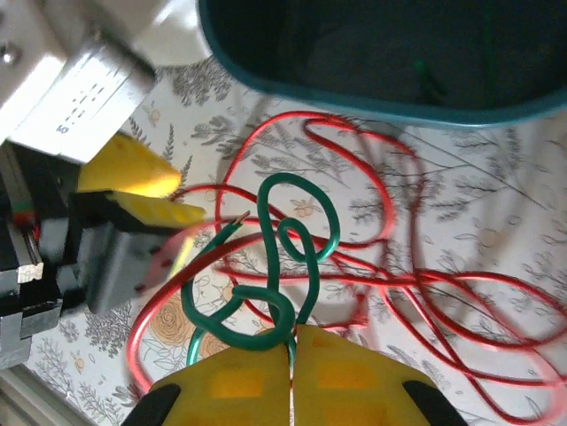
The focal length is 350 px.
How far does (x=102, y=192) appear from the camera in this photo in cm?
14.0

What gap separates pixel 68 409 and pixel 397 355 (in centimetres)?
27.0

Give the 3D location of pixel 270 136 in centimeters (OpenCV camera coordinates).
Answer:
(-0.9, -4.6, 20.9)

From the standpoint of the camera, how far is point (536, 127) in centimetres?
15.9

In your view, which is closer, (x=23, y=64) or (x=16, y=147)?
(x=23, y=64)

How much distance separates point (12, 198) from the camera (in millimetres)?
118

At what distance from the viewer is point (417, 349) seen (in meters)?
0.179

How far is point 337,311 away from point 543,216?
111 mm

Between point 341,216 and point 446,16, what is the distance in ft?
0.371

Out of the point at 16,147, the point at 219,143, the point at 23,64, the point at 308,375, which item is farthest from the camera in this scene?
the point at 219,143

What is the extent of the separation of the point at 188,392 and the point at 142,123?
0.226 meters

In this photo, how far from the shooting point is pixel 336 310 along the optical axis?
195 mm

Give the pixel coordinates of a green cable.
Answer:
(297, 191)

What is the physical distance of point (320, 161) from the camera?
0.649 ft

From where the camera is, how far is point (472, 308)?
0.169 m

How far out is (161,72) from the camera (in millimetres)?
240

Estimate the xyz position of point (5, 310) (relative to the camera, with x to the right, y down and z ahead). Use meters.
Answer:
(-0.093, 0.032, 0.113)

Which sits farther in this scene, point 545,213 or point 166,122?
point 166,122
